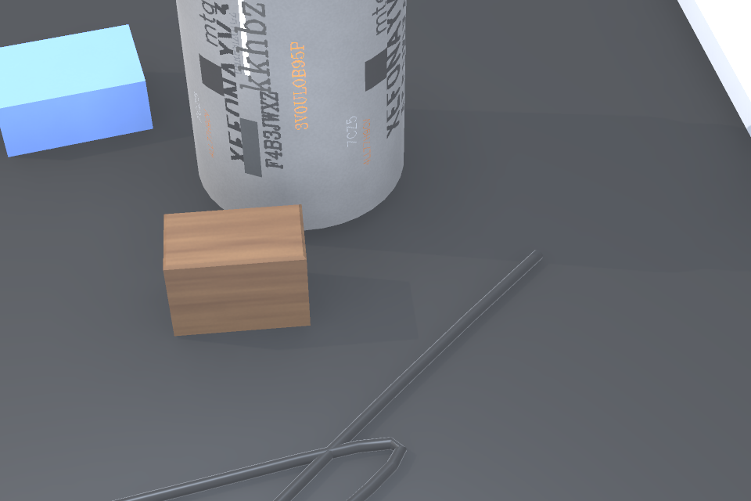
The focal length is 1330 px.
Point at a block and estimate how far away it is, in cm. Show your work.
Pixel: (236, 269)
Opposite edges: (164, 275), (305, 265)
Apparent span = sqrt((305 - 164)^2 + (275 - 265)^2) = 141 px
Actual span: about 4.1 cm
Depth = focal length * actual span / apparent span = 1330 * 4.1 / 141 = 38.7 cm
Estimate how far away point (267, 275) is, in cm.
38.8
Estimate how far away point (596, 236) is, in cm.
43.4
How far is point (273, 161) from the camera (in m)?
0.407
